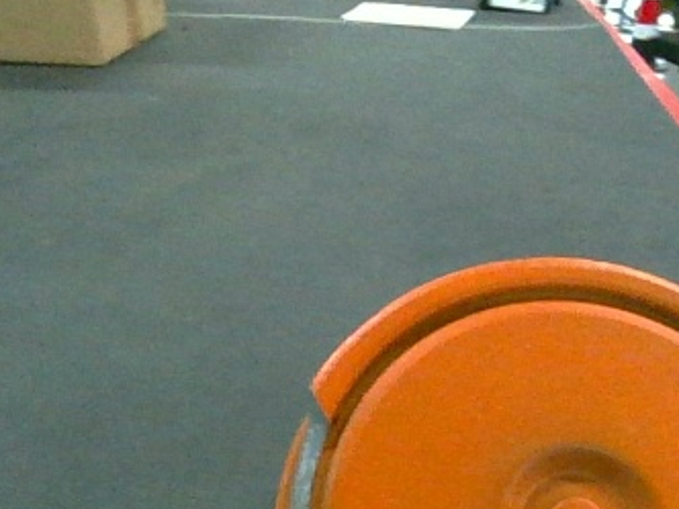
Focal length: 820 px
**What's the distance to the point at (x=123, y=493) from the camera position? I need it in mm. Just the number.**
431

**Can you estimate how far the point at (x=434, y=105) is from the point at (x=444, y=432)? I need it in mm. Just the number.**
1010

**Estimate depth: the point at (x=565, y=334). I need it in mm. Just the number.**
65

